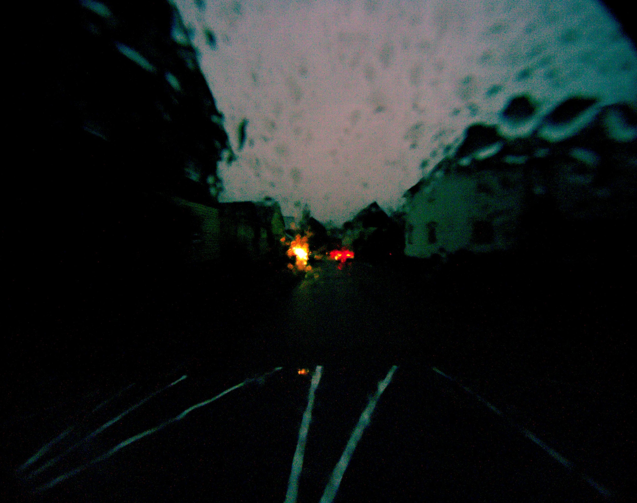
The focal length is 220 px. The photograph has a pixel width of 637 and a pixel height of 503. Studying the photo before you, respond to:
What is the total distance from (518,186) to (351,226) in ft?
130

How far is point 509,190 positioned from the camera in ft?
35.8

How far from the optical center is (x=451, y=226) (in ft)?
39.3

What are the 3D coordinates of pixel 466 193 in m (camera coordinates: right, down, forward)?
(7.63, -3.12, 11.62)

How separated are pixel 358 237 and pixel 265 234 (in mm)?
23456

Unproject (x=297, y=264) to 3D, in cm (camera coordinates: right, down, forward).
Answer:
(-271, 130, 2735)

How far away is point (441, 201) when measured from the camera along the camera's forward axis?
12.4 m

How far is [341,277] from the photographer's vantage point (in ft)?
48.6

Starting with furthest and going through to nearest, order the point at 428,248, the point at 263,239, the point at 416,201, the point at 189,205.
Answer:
the point at 263,239 → the point at 416,201 → the point at 428,248 → the point at 189,205

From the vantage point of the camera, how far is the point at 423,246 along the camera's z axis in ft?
49.0

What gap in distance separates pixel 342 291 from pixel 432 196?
892 centimetres

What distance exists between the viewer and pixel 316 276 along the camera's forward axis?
49.5 ft

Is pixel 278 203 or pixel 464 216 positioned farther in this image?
pixel 278 203

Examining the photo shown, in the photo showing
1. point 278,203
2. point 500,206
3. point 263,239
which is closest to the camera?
point 500,206

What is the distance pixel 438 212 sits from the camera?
12.8 meters

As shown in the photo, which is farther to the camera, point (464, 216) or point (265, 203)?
point (265, 203)

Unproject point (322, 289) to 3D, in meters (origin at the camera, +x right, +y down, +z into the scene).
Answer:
(0.10, 1.60, 10.14)

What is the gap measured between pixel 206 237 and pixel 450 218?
12.6m

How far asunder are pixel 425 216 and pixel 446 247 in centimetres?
319

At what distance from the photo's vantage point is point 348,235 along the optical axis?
158 ft

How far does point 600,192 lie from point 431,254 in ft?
23.4

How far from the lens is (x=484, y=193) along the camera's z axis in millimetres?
11580

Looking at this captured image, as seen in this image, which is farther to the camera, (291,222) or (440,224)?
(291,222)
